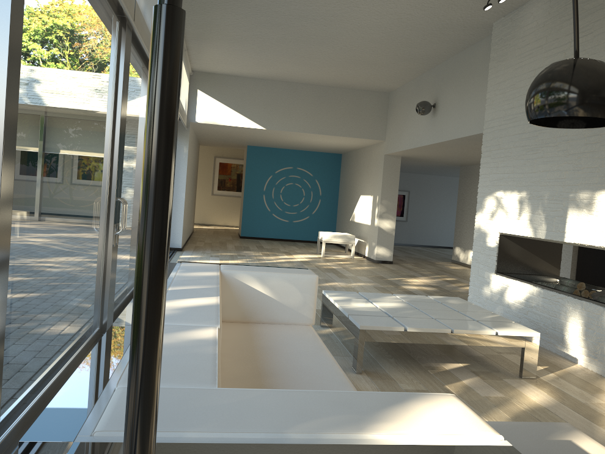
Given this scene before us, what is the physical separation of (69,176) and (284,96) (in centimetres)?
718

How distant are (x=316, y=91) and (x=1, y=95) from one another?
8.15 metres

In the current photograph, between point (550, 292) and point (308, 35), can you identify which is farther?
point (308, 35)

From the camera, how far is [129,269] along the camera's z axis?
4.50m

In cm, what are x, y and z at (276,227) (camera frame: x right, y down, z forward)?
(-62, 0, 1292)

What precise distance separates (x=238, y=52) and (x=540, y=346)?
17.9 ft

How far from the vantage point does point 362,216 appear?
428 inches

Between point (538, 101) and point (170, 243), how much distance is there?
813cm

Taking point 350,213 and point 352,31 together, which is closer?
point 352,31

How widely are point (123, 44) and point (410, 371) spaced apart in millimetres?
2768

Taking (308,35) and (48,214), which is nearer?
(48,214)

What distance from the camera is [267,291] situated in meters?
2.93

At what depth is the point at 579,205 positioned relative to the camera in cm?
412

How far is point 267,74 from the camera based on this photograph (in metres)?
8.91

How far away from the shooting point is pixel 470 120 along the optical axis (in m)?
6.39

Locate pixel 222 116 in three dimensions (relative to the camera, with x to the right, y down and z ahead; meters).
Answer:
(-1.37, -1.88, 9.19)

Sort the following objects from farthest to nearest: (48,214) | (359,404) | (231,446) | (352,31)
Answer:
(352,31) → (48,214) → (359,404) → (231,446)

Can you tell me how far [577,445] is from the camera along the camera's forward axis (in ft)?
5.55

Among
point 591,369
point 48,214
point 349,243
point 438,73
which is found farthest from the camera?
point 349,243

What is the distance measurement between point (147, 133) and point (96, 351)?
1098 millimetres

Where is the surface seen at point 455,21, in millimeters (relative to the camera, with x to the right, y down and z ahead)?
(1619, -2172, 5701)

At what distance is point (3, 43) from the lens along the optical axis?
1.57 meters

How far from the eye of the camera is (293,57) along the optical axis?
25.1ft
